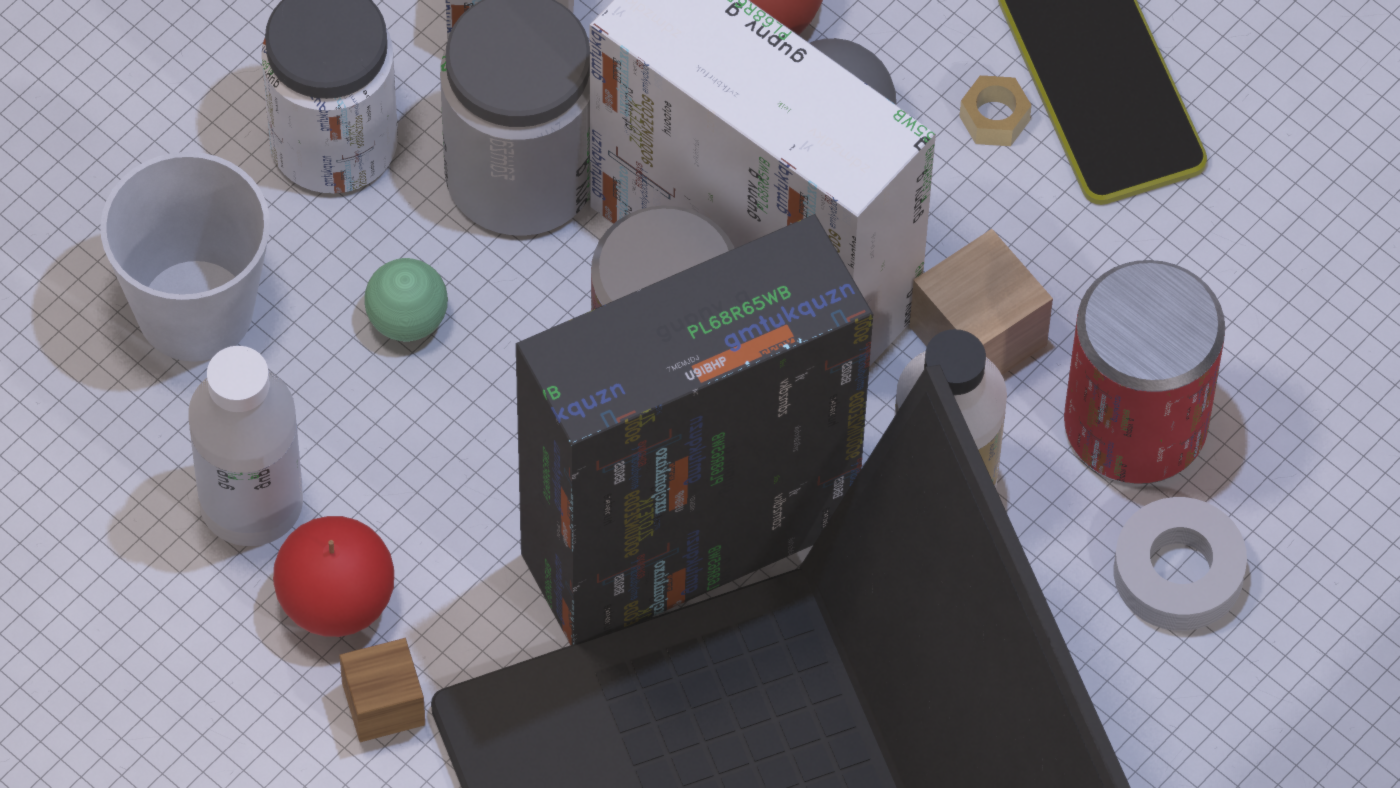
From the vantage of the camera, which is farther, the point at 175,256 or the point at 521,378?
the point at 175,256

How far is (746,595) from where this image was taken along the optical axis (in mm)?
3274

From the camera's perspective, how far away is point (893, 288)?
3299 millimetres

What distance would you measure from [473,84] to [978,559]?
0.377 meters

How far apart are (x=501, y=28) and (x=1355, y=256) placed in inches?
18.24

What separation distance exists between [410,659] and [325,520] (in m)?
0.083

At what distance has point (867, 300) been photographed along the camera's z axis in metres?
3.275

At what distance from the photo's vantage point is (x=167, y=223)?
3338mm

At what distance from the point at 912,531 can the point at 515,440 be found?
25.4 cm

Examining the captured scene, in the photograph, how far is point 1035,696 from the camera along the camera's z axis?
121.62 inches

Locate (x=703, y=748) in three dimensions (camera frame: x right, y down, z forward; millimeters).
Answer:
(2, 176, 3234)

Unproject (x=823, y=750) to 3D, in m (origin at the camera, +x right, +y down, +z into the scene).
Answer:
(0.061, 0.177, 3.234)

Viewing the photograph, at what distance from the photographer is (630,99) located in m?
3.258

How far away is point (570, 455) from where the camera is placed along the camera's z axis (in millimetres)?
3083

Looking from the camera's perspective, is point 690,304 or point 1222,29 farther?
point 1222,29

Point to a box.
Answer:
(758, 140)

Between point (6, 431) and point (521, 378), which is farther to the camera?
point (6, 431)

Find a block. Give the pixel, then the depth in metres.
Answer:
[984, 301], 3.310 metres

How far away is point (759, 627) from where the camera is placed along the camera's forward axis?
326.5 centimetres
